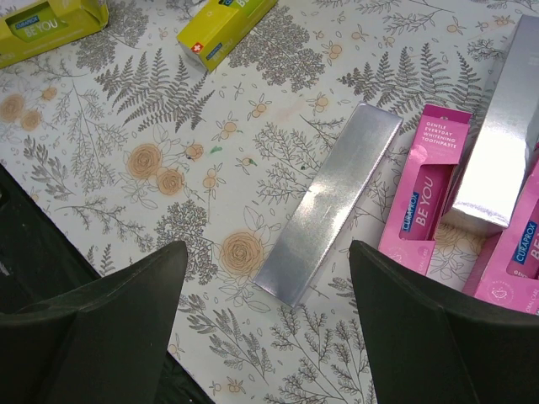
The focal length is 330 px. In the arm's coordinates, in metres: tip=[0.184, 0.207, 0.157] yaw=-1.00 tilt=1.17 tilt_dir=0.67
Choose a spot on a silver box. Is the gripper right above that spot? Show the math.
Silver box: at (289, 269)
Spot straight below the gripper: (298, 269)
Offset right in the image ≈ -0.006 m
Offset up in the image ≈ 0.000 m
Image right, in the arm's axes = (cos(yaw), sin(yaw)) = (cos(-1.00), sin(-1.00)) = (0.540, -0.841)
Image up, in the arm's axes = (-sin(yaw), cos(yaw)) = (0.841, 0.540)
Move = offset right × image right + offset up × image up = -0.006 × (0.540, -0.841) + 0.000 × (0.841, 0.540) = (-0.003, 0.005) m
Target = tip + move = (0.184, 0.207) + (-0.003, 0.005) = (0.181, 0.212) m
Distance to move = √((-0.003)² + 0.005²) = 0.006 m
Lined up (within 0.02 m)? 0.006 < 0.02, so yes
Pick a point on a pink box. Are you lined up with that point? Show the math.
Pink box: at (407, 241)
Spot straight below the gripper: (298, 269)
Offset right in the image ≈ 0.079 m
Offset up in the image ≈ 0.019 m
Image right, in the arm's axes = (cos(yaw), sin(yaw)) = (cos(-1.00), sin(-1.00)) = (0.540, -0.841)
Image up, in the arm's axes = (-sin(yaw), cos(yaw)) = (0.841, 0.540)
Move = offset right × image right + offset up × image up = 0.079 × (0.540, -0.841) + 0.019 × (0.841, 0.540) = (0.059, -0.056) m
Target = tip + move = (0.184, 0.207) + (0.059, -0.056) = (0.243, 0.151) m
Distance to move = √(0.059² + (-0.056)²) = 0.081 m
Lined up (within 0.02 m)? 0.081 ≥ 0.02, so no
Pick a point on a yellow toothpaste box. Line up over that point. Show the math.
Yellow toothpaste box: at (221, 24)
Spot straight below the gripper: (298, 269)
Offset right in the image ≈ -0.071 m
Offset up in the image ≈ 0.241 m
Image right, in the arm's axes = (cos(yaw), sin(yaw)) = (cos(-1.00), sin(-1.00)) = (0.540, -0.841)
Image up, in the arm's axes = (-sin(yaw), cos(yaw)) = (0.841, 0.540)
Move = offset right × image right + offset up × image up = -0.071 × (0.540, -0.841) + 0.241 × (0.841, 0.540) = (0.164, 0.190) m
Target = tip + move = (0.184, 0.207) + (0.164, 0.190) = (0.348, 0.397) m
Distance to move = √(0.164² + 0.190²) = 0.251 m
Lined up to begin with (within 0.02 m)? 0.251 ≥ 0.02, so no
